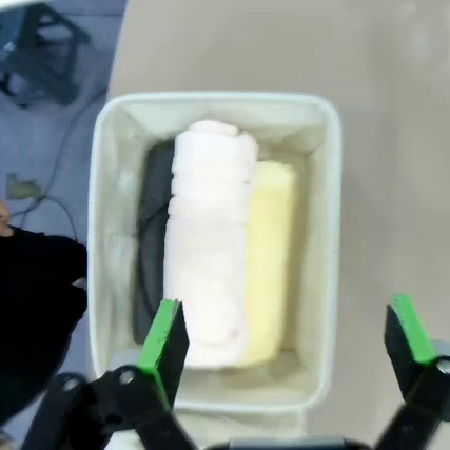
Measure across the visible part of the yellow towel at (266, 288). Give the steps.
Real size ≈ 21.1 cm
Opposite edges: (259, 364), (278, 162)
Apparent size = √((278 - 259)² + (364 - 162)²) = 203 px
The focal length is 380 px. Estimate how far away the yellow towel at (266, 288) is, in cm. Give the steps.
Depth = focal length × real size / apparent size = 380 × 21.1 / 203 = 39.5 cm
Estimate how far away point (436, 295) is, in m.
0.438
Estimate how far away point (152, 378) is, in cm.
9.9
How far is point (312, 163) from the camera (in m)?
0.423
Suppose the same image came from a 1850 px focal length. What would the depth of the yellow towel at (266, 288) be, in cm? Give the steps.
Depth = focal length × real size / apparent size = 1850 × 21.1 / 203 = 192.3 cm
